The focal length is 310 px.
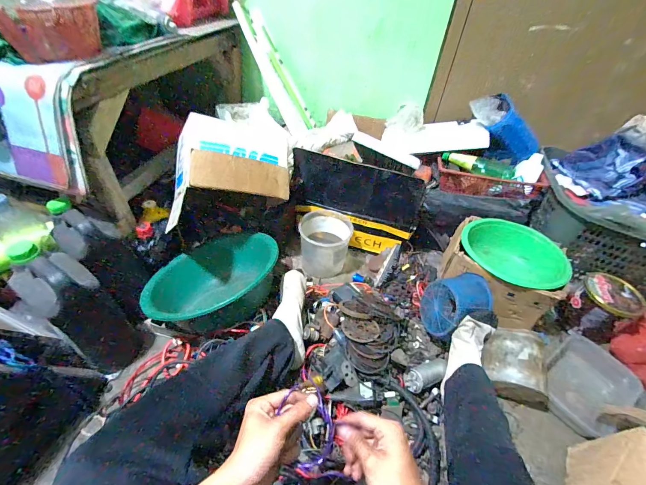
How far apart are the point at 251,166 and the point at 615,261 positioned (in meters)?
1.061

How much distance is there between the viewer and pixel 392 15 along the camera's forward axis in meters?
1.014

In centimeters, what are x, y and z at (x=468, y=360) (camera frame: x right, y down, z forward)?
(34.4, 28.0, 73.3)

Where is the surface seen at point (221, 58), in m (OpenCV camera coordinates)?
(-0.340, -0.614, 1.029)

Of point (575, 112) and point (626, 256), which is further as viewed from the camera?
point (575, 112)

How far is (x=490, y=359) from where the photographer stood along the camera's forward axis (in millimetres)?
743

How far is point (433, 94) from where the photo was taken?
1098 mm

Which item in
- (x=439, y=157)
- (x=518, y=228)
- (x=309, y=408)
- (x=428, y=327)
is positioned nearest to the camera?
(x=309, y=408)

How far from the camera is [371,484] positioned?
0.345 metres

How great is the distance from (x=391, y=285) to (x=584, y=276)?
0.557 meters

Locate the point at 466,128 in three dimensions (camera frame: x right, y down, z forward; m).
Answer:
(0.474, -0.375, 1.019)

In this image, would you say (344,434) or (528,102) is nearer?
(344,434)

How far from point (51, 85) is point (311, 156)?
2.016 ft

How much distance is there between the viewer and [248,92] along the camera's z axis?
4.050 ft

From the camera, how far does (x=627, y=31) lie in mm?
906

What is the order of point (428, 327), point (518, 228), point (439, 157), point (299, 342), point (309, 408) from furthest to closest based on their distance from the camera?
point (439, 157) > point (518, 228) > point (428, 327) > point (299, 342) > point (309, 408)

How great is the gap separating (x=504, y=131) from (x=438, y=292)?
22.32 inches

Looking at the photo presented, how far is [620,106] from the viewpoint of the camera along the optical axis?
41.01 inches

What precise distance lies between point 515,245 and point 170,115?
44.33 inches

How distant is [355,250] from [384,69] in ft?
2.157

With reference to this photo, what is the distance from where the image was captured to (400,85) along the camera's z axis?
3.614 ft

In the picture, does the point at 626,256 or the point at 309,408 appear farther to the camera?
the point at 626,256

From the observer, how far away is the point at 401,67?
1.074m
